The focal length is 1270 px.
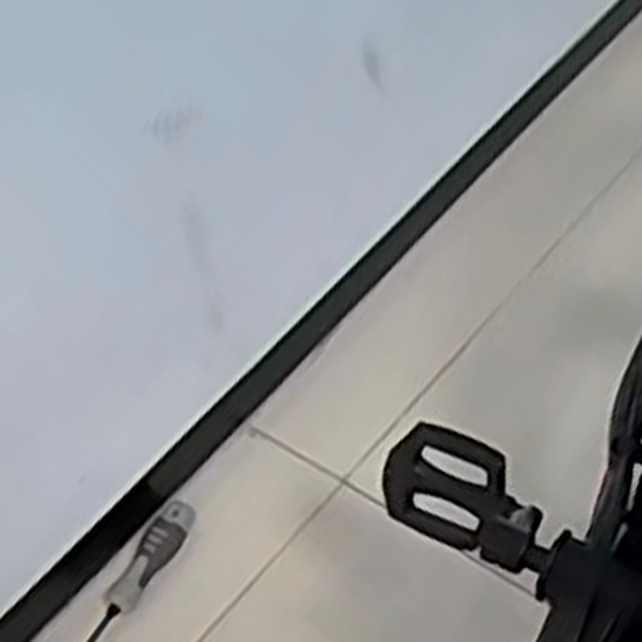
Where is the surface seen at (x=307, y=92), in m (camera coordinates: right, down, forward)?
(-0.013, -0.222, 1.257)

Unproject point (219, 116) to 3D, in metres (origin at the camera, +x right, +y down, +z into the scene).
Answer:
(-0.098, -0.196, 1.244)

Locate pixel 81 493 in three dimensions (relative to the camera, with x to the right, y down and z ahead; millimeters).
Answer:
(-221, 159, 1168)

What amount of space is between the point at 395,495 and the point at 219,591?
0.304 meters

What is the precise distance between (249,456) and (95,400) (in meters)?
0.159

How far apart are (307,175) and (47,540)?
1.461 feet

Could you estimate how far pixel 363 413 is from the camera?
1329 millimetres

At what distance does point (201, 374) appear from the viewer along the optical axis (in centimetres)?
124.3

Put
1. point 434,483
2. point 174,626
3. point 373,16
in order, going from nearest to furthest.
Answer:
point 434,483 < point 174,626 < point 373,16

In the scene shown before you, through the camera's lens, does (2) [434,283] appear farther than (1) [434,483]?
Yes

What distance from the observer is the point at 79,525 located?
116.5 cm

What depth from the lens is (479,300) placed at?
1.342 meters

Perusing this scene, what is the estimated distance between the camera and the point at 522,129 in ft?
4.400

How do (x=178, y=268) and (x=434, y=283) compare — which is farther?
(x=434, y=283)

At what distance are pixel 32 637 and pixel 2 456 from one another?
16.6 cm

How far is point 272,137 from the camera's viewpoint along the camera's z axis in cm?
125.6

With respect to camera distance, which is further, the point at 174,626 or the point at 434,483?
the point at 174,626

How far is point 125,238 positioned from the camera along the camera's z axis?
3.978 feet

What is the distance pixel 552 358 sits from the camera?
1.301 m

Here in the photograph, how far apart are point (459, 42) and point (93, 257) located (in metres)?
0.418

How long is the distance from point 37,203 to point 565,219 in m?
0.532

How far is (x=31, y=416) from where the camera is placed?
1154mm

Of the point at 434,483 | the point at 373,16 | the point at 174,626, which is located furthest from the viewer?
the point at 373,16
